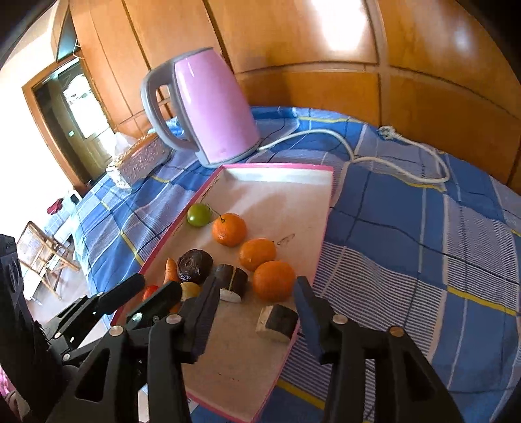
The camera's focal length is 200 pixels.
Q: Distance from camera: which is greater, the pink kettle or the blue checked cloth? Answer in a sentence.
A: From the camera's viewpoint, the farther of the pink kettle and the blue checked cloth is the pink kettle.
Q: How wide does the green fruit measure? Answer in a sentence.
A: To fit around the green fruit, the fingers should spread 3.6cm.
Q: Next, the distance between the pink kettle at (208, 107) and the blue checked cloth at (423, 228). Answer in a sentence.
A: The distance from the pink kettle to the blue checked cloth is 37.7cm.
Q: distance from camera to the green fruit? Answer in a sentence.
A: From the viewpoint of this photo, the green fruit is 25.9cm away.
